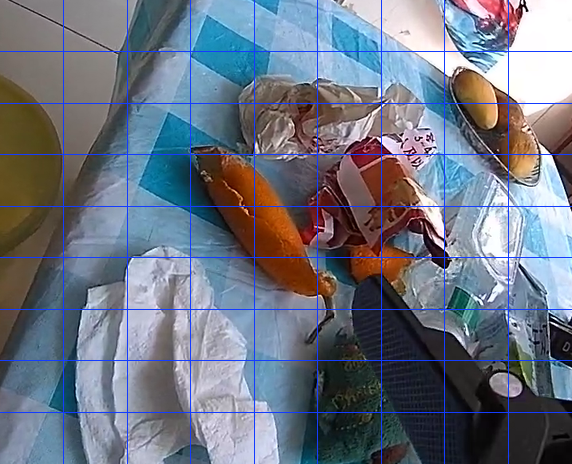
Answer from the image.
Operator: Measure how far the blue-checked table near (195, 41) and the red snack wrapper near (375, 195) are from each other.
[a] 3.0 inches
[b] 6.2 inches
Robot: b
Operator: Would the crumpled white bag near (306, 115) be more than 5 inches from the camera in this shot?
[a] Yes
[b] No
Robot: a
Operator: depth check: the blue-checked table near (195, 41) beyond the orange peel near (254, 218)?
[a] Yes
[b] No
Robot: a
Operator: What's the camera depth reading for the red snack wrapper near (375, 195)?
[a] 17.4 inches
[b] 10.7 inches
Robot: b
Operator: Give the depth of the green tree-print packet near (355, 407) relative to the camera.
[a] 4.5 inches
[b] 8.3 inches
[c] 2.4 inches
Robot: b
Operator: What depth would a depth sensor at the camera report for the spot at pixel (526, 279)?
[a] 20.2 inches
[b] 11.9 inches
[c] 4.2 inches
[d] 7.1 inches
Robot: b
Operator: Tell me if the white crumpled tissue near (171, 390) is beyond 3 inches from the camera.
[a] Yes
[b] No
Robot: a
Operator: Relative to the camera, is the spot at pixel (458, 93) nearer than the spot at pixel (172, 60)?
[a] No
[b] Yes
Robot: a
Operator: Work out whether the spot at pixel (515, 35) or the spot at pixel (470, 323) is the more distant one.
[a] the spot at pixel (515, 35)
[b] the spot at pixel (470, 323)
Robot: a
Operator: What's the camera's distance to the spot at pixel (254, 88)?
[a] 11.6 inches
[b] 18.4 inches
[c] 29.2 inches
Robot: a
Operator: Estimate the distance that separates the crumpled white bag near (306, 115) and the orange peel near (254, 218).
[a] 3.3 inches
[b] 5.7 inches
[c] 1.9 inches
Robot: a
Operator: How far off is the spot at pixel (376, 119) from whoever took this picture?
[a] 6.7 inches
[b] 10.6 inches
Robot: b
